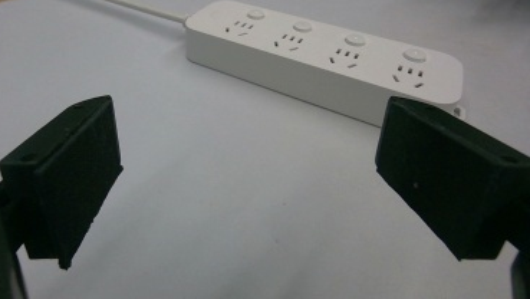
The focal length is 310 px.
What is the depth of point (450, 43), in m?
0.297
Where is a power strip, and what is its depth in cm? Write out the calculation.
Pixel: (341, 68)
Edges: (187, 33), (457, 101)
Span in the image = √((457 - 187)² + (101 - 33)²) = 278 px
True span ≈ 19.2 cm
Distance = focal length × true span / span in the image = 310 × 19.2 / 278 = 21.4 cm
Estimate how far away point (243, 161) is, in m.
0.189
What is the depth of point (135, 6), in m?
0.317
